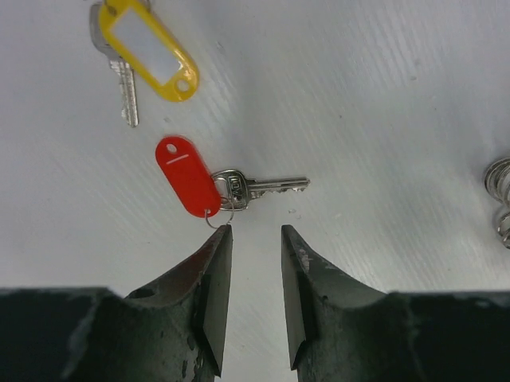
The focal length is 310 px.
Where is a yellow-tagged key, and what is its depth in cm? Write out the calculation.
Position in the image: (133, 32)
Endpoints: (131, 65), (166, 30)
Size in pixels = √((166 - 131)² + (65 - 30)²) = 49 px
Real size ≈ 2.2 cm
Depth = focal length × real size / size in pixels = 310 × 2.2 / 49 = 13.9 cm
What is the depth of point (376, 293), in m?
0.07
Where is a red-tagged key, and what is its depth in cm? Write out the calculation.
Position in the image: (179, 161)
Endpoints: (165, 137), (212, 215)
Size in pixels = √((212 - 165)² + (215 - 137)²) = 91 px
Real size ≈ 4.9 cm
Depth = focal length × real size / size in pixels = 310 × 4.9 / 91 = 16.7 cm
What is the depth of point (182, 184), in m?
0.17
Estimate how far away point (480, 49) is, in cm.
12.5
